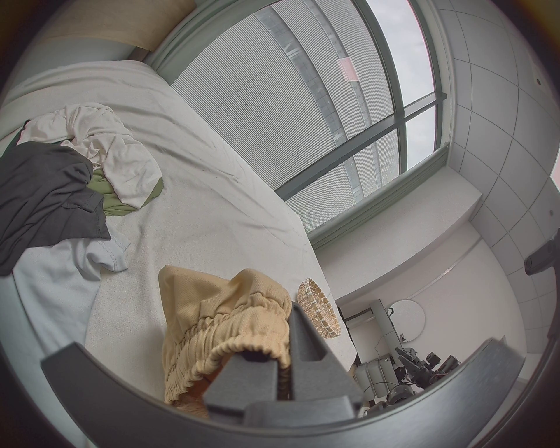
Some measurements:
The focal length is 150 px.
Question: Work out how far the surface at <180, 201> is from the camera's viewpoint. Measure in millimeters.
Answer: Its depth is about 350 millimeters.

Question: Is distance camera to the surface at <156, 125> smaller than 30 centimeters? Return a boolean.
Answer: false

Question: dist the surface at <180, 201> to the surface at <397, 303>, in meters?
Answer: Best guess: 2.747 meters.

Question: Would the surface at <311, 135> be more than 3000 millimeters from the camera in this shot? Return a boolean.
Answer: false

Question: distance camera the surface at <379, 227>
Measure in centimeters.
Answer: The camera is 184.0 centimeters from the surface at <379, 227>.

